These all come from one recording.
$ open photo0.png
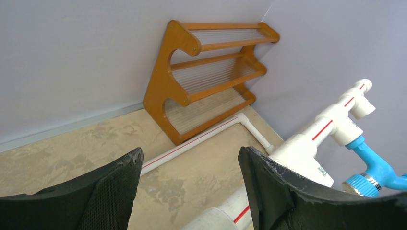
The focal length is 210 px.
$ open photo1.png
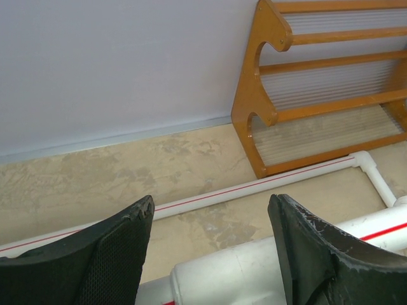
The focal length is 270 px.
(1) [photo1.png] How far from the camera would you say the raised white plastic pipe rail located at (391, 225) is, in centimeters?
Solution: 14.4 cm
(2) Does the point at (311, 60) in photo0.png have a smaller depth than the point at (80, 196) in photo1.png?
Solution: No
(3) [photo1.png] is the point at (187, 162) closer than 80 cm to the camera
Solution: Yes
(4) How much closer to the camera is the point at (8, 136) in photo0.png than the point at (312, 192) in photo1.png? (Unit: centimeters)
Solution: 13.5 cm
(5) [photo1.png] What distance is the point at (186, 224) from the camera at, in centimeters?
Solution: 53.8 cm
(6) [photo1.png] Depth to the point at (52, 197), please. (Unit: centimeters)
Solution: 56.1 cm
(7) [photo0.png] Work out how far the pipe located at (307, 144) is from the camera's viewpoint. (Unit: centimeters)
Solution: 22.1 cm
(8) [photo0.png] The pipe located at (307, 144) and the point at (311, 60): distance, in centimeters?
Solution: 64.4 cm
